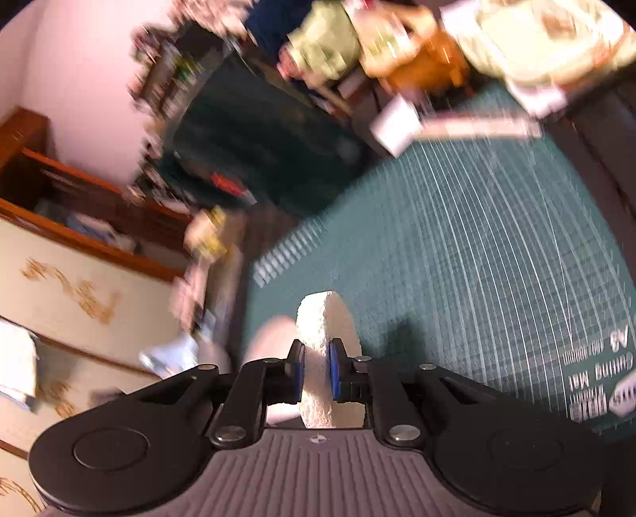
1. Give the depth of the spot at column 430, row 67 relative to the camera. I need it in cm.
About 22.8 cm.
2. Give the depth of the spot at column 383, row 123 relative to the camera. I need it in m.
About 0.350 m.
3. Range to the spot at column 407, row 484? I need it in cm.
About 4.2 cm.
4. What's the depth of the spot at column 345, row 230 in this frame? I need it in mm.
About 340 mm.
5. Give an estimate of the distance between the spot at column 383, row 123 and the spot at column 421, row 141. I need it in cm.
About 9.5 cm.
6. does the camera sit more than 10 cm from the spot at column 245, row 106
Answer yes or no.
Yes.
